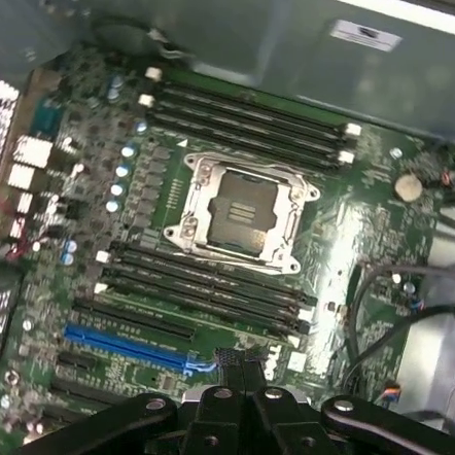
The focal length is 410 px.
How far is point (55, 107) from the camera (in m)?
0.300
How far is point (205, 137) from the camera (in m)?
0.301
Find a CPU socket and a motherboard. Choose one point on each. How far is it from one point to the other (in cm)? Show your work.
CPU socket: at (244, 207), depth ≈ 30.0 cm
Motherboard: at (205, 215), depth ≈ 29.4 cm
Offset in the image plane ≈ 2.9 cm
Depth offset = 30.0 - 29.4 = 0.6 cm
Total distance = √(offset in the image plane² + depth offset²) = √(2.9² + 0.6²) = 3.0 cm
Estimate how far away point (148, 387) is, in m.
0.297
